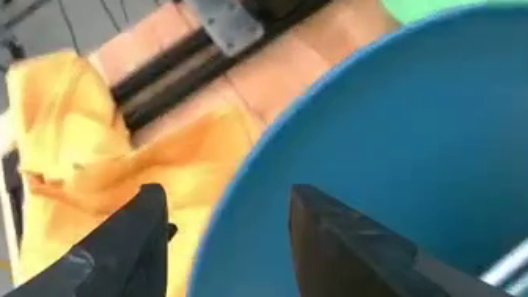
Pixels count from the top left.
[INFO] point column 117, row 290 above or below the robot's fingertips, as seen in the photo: Below
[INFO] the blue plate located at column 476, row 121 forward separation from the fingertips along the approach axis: 12 cm
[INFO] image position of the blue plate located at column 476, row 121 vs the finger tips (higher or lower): Higher
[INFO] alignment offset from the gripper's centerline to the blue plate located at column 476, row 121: Right by 12 cm, down by 2 cm
